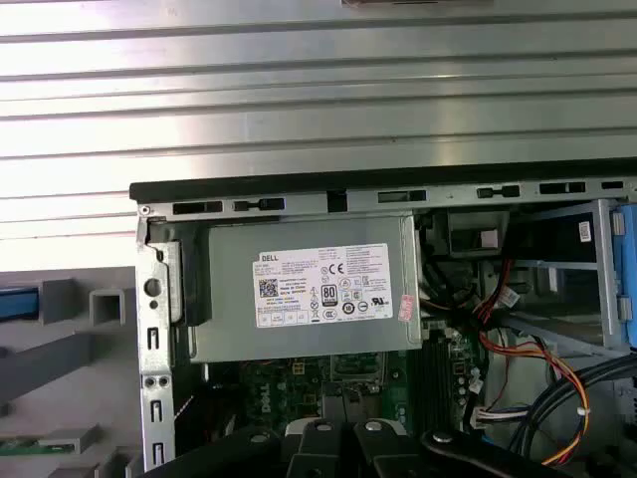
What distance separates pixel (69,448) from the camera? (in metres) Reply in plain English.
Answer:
Pixel (69,448) sits 0.340 m from the camera.
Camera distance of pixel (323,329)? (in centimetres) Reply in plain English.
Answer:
The estimated depth of pixel (323,329) from the camera is 22.1 cm.
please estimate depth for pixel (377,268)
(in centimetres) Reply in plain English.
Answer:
Pixel (377,268) lies at roughly 22.3 cm from the camera.
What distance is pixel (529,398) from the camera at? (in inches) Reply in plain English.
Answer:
Looking through the camera, pixel (529,398) is about 14.2 in away.
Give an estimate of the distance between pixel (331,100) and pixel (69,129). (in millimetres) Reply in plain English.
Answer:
From pixel (331,100) to pixel (69,129) it is 257 mm.
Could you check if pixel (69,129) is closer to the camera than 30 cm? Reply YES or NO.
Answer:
NO
